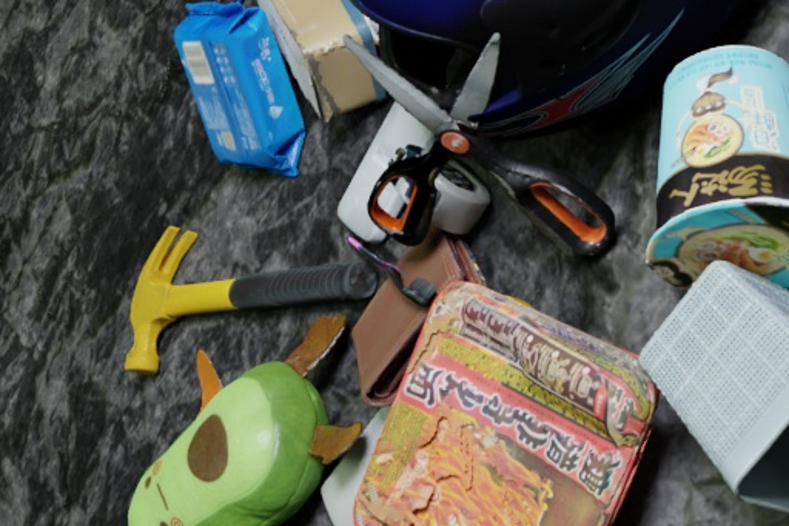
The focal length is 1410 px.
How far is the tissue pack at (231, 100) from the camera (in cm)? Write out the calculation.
Opposite edges: (216, 2), (274, 173)
True size parallel to the image plane ~ 15.3 cm
Apparent size = sqrt((274 - 216)**2 + (173 - 2)**2) = 181 px
Depth = focal length * true size / apparent size = 1410 * 15.3 / 181 = 119.2 cm
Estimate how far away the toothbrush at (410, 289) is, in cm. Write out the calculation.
Opposite edges: (345, 240), (436, 296)
True size parallel to the image plane ~ 7.8 cm
Apparent size = sqrt((436 - 345)**2 + (296 - 240)**2) = 107 px
Depth = focal length * true size / apparent size = 1410 * 7.8 / 107 = 102.8 cm
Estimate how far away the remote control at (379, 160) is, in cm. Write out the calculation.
Opposite edges: (414, 117), (355, 236)
True size parallel to the image plane ~ 10.2 cm
Apparent size = sqrt((414 - 355)**2 + (236 - 117)**2) = 133 px
Depth = focal length * true size / apparent size = 1410 * 10.2 / 133 = 108.1 cm
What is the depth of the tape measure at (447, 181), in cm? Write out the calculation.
Opposite edges: (384, 173), (489, 207)
True size parallel to the image plane ~ 8.0 cm
Apparent size = sqrt((489 - 384)**2 + (207 - 173)**2) = 110 px
Depth = focal length * true size / apparent size = 1410 * 8.0 / 110 = 102.5 cm
